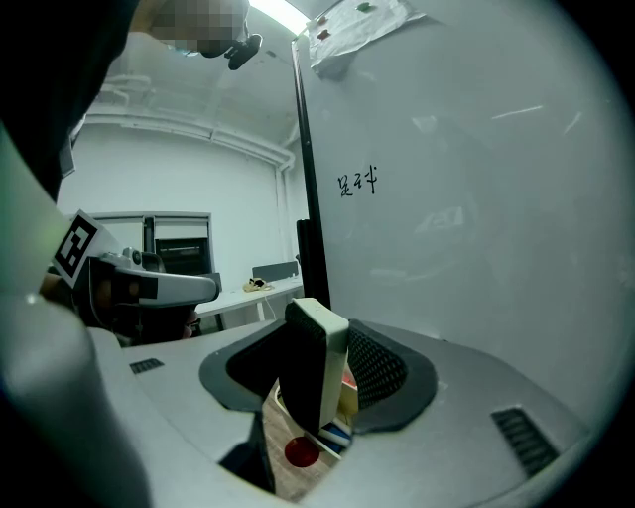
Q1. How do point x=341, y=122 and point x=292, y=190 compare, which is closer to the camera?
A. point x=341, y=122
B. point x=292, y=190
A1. A.

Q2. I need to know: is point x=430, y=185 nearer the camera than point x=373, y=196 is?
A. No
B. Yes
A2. B.

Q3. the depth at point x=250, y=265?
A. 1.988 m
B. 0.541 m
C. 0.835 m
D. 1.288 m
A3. A.

